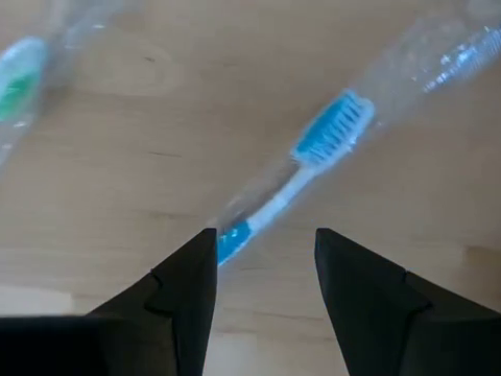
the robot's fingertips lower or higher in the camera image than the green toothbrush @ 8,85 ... Lower.
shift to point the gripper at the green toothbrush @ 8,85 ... 0.093 m left; 0.047 m up.
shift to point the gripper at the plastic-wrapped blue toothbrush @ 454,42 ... 0.065 m right; 0.061 m up.
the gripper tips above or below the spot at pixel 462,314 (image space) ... Above.
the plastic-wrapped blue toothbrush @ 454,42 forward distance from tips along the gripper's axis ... 0.032 m.
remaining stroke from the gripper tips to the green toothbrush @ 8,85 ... 0.029 m.
